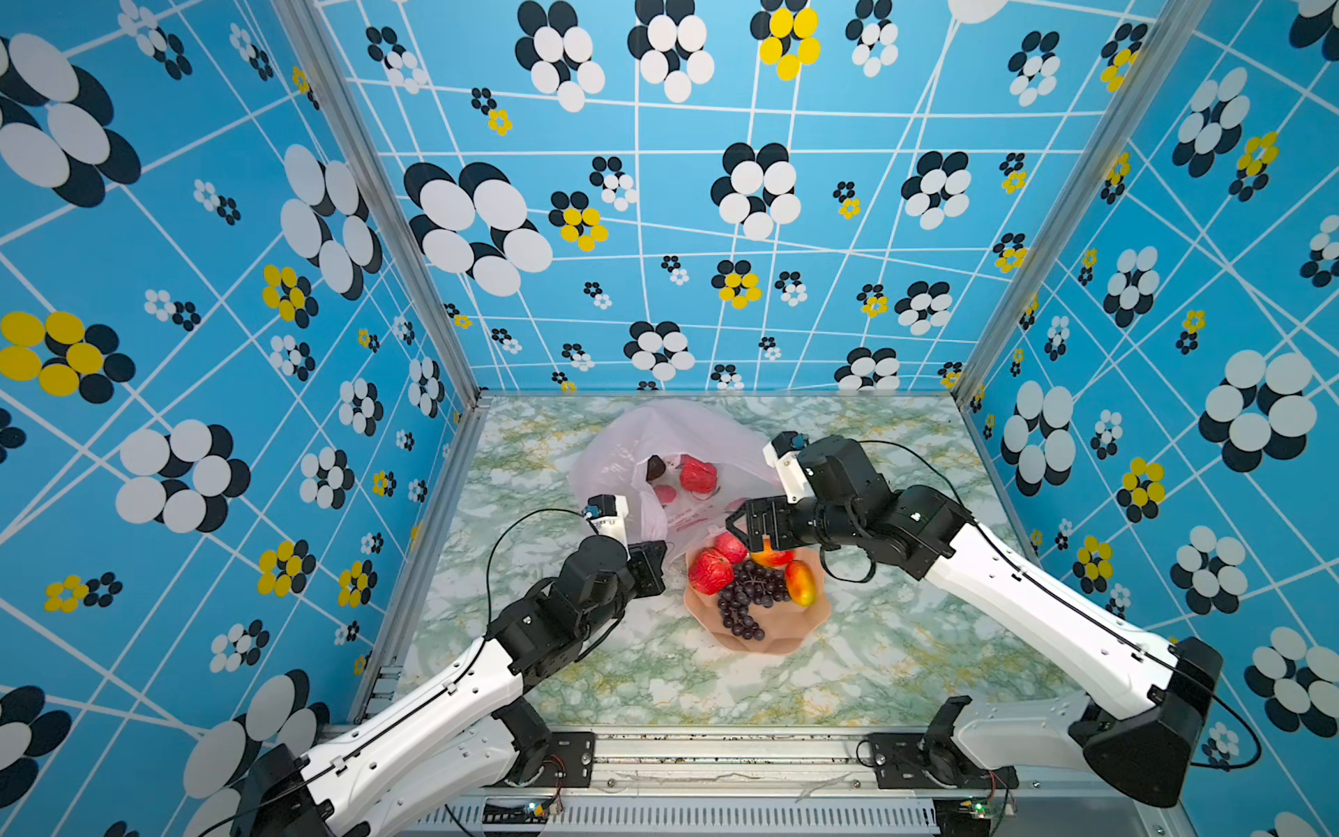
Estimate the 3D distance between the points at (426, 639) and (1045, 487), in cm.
117.2
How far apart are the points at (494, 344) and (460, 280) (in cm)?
16.6
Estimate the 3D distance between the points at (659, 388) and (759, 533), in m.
0.695
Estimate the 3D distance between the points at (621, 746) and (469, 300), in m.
0.884
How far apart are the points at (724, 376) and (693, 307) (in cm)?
20.8
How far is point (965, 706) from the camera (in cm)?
66.0
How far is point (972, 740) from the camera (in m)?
0.611
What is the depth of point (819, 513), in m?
0.606
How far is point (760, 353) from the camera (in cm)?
119.4
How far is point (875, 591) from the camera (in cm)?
91.7
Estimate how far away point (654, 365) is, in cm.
121.8
